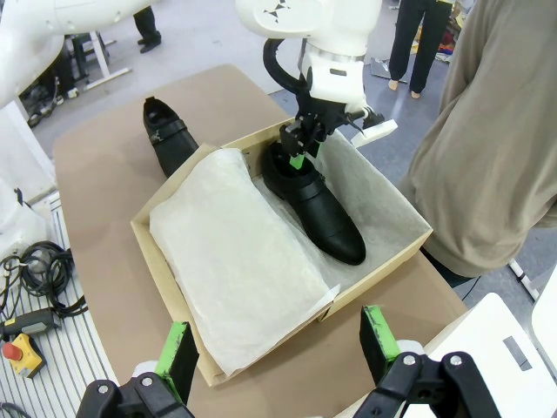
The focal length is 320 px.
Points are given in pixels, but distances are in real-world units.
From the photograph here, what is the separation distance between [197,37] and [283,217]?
307.7cm

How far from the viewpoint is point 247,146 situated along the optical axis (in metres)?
0.58

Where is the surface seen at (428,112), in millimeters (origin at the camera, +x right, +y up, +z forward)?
(1237, 848, 2323)

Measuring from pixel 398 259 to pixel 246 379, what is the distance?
0.31 meters

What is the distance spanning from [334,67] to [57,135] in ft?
8.32

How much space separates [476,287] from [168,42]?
11.228 ft

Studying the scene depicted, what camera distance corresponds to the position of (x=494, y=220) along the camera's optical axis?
0.50 metres

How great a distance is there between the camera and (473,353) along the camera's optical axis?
1.282 feet

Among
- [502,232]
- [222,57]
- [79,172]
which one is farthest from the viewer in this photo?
[222,57]

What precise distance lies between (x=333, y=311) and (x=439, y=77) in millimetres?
3043

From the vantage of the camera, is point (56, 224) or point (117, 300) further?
point (56, 224)

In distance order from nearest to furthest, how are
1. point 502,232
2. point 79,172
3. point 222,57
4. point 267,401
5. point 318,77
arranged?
1. point 318,77
2. point 267,401
3. point 502,232
4. point 79,172
5. point 222,57

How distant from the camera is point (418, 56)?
210.6 cm

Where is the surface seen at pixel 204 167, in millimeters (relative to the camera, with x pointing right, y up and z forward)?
(-129, 83, 538)

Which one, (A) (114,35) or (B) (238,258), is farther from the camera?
(A) (114,35)

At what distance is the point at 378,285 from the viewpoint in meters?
0.54

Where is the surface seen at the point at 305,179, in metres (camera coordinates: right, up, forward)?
(0.045, 0.062, 0.550)

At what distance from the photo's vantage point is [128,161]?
27.16 inches

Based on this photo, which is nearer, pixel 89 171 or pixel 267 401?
pixel 267 401

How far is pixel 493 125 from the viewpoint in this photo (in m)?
0.42

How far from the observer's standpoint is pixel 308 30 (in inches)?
12.39

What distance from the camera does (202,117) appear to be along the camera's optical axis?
0.77m

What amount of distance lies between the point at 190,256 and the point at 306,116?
0.30 m
